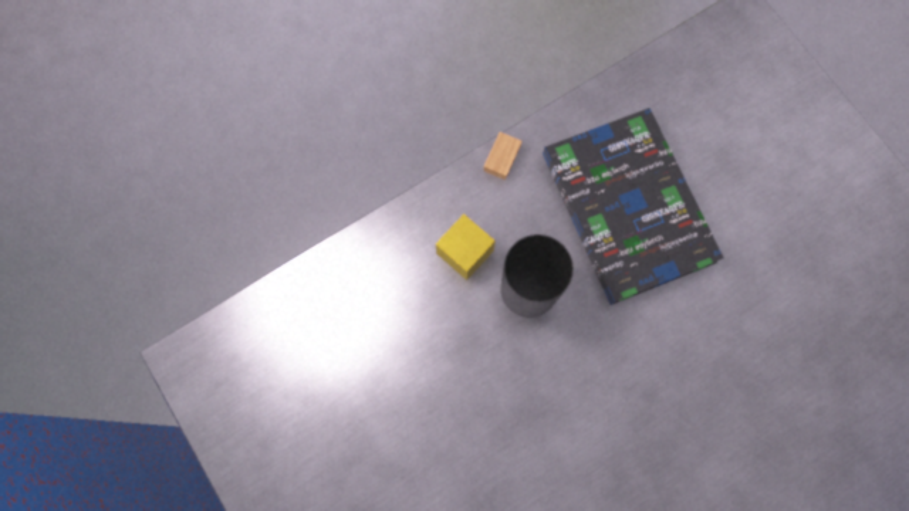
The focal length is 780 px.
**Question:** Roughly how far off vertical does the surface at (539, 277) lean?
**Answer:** 90 deg

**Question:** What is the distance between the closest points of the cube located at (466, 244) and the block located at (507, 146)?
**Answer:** 65 mm

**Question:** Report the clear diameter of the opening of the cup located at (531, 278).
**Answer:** 63 mm

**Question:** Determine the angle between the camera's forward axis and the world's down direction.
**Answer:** 14 deg

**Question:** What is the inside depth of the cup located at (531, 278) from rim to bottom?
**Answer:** 99 mm

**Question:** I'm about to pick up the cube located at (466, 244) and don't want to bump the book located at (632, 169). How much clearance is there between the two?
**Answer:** 91 mm

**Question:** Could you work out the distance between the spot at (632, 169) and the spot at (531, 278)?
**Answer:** 160 mm

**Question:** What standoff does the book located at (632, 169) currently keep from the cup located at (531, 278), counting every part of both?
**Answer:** 42 mm

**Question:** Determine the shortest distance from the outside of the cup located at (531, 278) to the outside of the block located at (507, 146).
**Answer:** 94 mm

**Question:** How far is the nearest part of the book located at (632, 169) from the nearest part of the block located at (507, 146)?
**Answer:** 25 mm

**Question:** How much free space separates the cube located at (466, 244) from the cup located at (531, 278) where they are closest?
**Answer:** 24 mm

